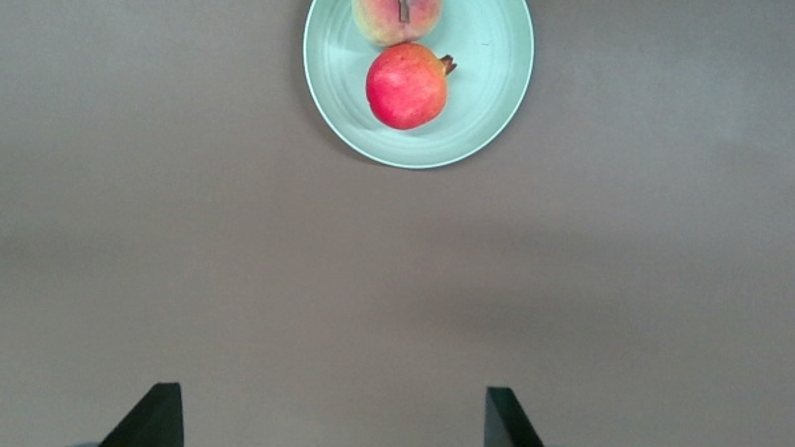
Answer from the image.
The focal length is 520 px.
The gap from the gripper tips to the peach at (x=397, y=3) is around fifteen inches.
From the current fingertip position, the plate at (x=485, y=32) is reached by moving five inches to the right, eight inches up and fifteen inches forward.
